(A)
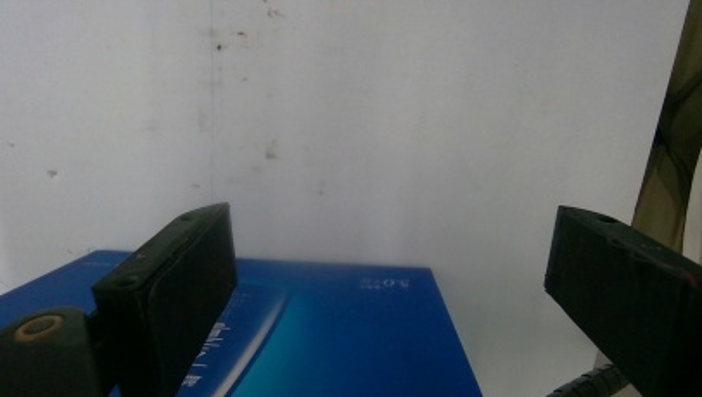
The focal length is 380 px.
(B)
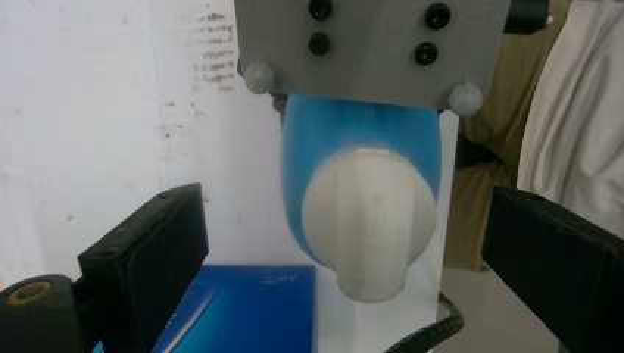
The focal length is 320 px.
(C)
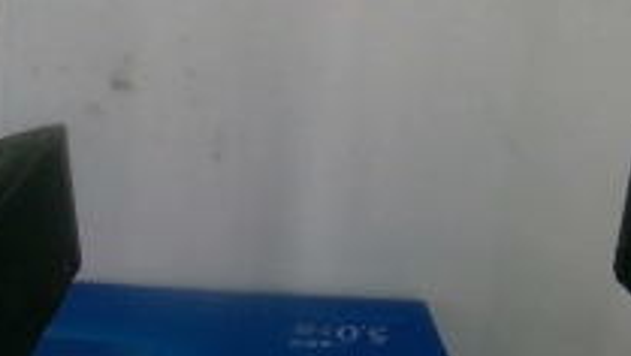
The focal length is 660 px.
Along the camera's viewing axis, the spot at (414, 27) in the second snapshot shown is 63 millimeters out.
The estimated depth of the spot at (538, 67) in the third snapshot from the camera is 236 millimeters.
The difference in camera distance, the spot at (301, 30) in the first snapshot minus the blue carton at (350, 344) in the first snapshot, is 60 millimeters.
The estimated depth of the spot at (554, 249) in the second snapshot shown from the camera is 71 millimeters.
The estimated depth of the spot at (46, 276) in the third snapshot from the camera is 84 millimeters.
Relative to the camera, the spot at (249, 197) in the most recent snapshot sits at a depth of 242 millimeters.
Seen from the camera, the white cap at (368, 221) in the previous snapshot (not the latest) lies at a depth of 73 millimeters.
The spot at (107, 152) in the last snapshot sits 234 millimeters from the camera.
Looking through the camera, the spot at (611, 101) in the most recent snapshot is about 241 millimeters away.
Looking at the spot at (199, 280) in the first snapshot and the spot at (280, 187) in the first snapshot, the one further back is the spot at (280, 187) in the first snapshot.
